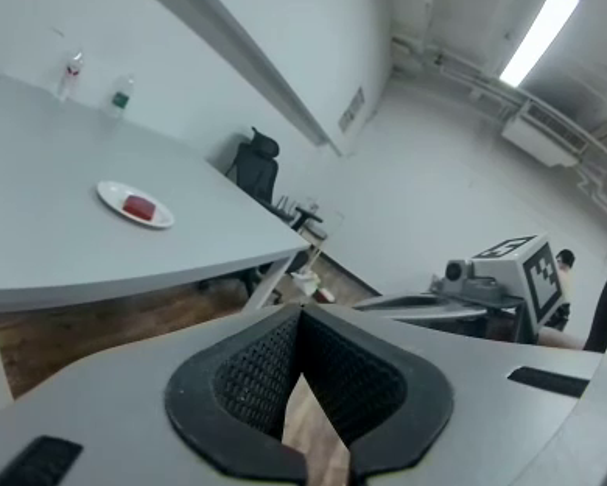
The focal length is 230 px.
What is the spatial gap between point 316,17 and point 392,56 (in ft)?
6.705

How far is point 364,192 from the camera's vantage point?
3.240 metres

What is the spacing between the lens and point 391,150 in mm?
3061

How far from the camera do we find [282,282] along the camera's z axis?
2.214 metres

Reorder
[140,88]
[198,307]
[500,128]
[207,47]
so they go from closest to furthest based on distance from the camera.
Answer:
[140,88] → [207,47] → [198,307] → [500,128]

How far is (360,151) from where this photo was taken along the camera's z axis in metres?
3.210

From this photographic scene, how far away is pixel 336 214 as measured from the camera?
3358mm

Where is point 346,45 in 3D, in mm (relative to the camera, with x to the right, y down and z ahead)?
(399, -1692, 1582)

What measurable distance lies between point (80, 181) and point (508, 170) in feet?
13.246

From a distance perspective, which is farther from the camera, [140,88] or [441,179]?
[441,179]

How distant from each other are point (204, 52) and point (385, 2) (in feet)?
6.638

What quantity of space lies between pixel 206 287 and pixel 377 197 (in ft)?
8.407

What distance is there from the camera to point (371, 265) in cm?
330.4

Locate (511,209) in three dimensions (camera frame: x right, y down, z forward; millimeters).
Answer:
(2830, -318, 2614)

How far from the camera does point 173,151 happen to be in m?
0.927

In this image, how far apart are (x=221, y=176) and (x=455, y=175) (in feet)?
10.121

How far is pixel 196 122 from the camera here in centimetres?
121.3

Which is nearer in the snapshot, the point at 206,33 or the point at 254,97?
the point at 206,33

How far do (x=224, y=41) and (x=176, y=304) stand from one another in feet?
4.959

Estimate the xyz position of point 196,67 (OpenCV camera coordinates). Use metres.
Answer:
(-0.574, -0.909, 0.953)

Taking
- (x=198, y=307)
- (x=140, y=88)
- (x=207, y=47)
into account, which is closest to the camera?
(x=140, y=88)

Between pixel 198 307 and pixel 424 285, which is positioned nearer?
pixel 198 307

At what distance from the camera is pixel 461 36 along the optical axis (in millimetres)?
1618
